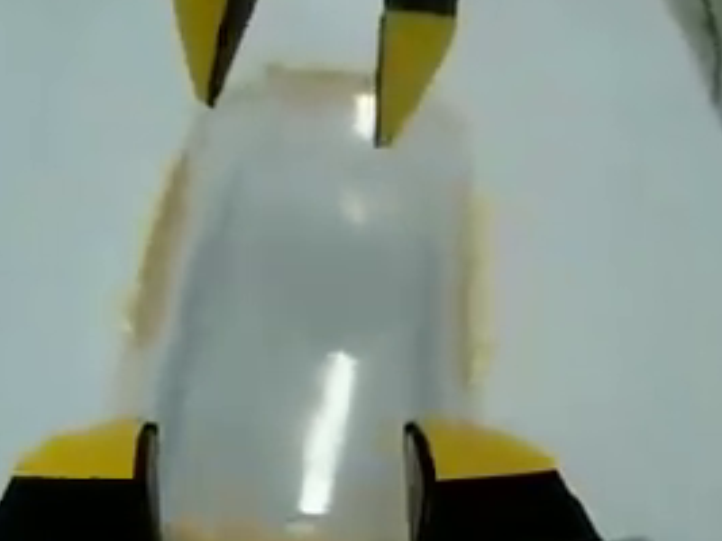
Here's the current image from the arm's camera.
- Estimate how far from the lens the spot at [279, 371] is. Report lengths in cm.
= 24
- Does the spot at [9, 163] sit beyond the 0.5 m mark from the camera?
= No.
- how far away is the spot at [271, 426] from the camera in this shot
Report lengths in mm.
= 229
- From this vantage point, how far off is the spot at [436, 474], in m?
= 0.10
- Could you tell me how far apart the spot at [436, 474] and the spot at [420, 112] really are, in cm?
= 25
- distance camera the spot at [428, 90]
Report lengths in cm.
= 32
